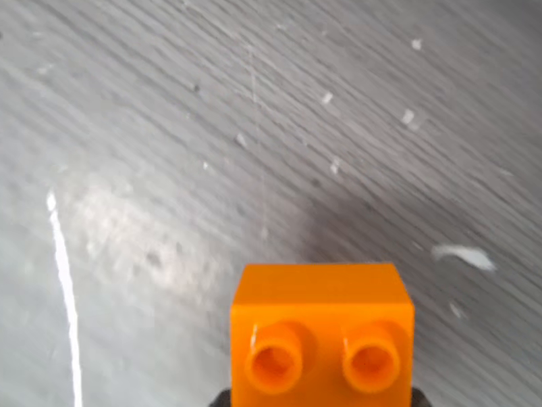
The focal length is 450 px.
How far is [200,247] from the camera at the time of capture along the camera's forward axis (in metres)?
0.12

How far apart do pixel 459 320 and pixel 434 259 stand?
17 millimetres

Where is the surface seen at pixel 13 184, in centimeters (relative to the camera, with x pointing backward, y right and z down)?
(-12.0, -6.2, -0.5)

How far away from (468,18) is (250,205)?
0.07 meters

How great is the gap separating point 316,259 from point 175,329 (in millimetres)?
39

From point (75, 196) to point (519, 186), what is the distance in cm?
11.0

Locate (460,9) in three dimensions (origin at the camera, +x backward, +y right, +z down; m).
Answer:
(-0.100, 0.046, -0.043)

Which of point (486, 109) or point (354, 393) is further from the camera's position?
point (486, 109)

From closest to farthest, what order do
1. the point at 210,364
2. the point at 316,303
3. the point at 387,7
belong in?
the point at 316,303 → the point at 387,7 → the point at 210,364

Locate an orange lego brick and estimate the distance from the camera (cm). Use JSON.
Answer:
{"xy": [322, 376], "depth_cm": 7.9}

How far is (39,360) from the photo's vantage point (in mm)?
128

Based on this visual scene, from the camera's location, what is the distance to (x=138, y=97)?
0.369 ft

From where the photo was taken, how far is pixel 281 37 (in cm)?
10.6

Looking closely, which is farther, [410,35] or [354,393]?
[410,35]

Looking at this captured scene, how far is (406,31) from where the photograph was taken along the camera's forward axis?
10.3 cm

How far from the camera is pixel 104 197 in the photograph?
0.388 feet

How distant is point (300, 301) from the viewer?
0.08m

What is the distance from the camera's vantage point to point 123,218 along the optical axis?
119mm
